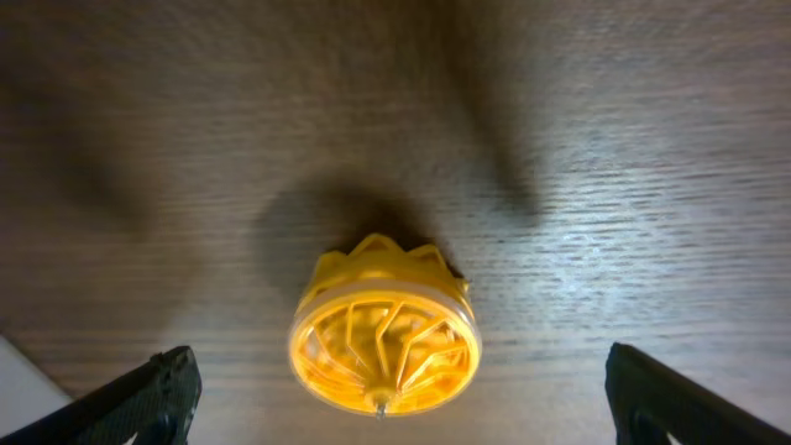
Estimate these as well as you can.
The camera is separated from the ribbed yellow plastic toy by 10 cm.
